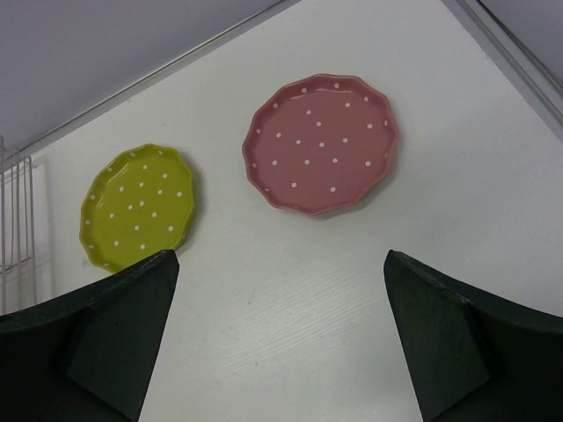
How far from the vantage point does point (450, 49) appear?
43.4 centimetres

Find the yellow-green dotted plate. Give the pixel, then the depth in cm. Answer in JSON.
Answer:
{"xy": [136, 207], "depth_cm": 50.4}

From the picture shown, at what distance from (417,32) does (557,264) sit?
32.7 centimetres

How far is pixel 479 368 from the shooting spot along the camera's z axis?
0.08m

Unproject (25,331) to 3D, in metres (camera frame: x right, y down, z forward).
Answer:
(-0.047, 0.023, 0.064)

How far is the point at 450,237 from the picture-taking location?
366mm

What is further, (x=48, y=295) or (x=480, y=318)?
(x=48, y=295)

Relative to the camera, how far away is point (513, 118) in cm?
38.3

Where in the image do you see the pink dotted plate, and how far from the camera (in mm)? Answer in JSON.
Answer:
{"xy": [321, 145], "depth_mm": 441}

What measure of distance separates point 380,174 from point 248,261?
0.622 feet

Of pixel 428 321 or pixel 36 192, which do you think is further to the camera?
pixel 36 192

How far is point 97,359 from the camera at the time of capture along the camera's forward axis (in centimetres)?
8.6

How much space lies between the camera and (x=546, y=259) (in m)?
0.33

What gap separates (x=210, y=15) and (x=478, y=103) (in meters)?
0.42

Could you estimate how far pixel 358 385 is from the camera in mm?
350

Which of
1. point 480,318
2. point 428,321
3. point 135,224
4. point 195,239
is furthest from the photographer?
point 135,224

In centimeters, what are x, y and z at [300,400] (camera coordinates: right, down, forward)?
(2.3, 20.2, 36.3)

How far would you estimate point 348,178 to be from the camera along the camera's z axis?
1.364 ft

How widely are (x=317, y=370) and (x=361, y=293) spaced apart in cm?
9.5
